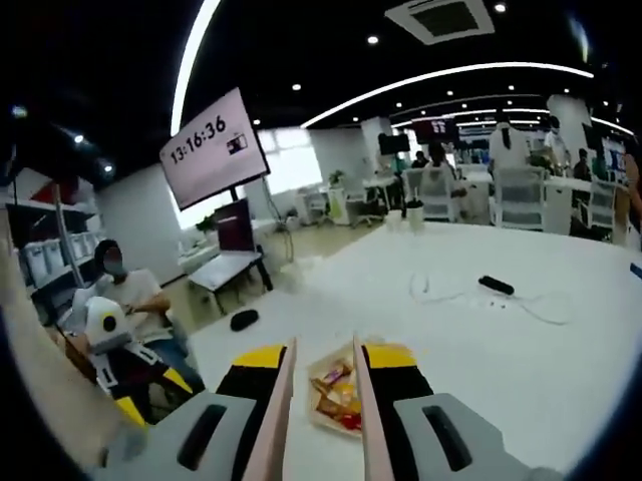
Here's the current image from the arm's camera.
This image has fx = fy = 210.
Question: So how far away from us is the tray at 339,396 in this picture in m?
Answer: 0.30m

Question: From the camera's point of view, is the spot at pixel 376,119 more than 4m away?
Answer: Yes

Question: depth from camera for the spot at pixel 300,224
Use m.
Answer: 5.06m

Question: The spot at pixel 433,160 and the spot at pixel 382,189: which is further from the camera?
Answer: The spot at pixel 382,189

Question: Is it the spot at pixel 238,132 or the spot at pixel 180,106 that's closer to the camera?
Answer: The spot at pixel 238,132

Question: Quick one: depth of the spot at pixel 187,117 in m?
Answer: 2.57m

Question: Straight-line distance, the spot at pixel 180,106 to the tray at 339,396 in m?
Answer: 3.04m

